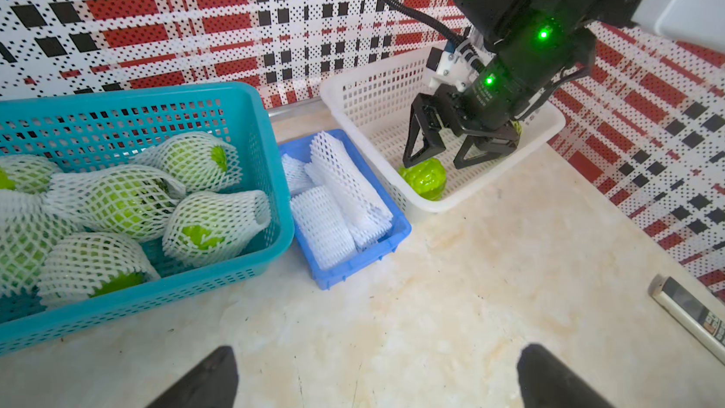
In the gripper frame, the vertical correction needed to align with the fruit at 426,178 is 7.7 cm down.
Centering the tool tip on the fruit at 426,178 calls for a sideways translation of 6.9 cm to the right.
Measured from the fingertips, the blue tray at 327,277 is 23.9 cm away.
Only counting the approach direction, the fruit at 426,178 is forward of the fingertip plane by 31.4 cm.
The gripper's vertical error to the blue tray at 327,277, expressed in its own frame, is 13.5 cm down.
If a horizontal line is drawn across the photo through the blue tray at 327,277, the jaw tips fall below it.
